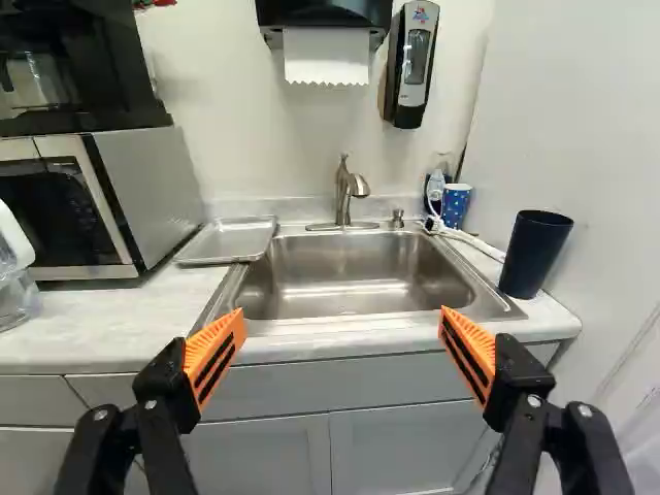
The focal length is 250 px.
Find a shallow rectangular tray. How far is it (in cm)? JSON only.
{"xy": [230, 239], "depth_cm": 77.2}
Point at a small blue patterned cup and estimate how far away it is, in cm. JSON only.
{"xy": [457, 195], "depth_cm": 76.5}
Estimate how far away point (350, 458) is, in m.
0.611
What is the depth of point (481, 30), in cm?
70.3
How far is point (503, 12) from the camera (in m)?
0.618
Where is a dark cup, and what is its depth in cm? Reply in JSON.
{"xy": [539, 234], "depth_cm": 43.9}
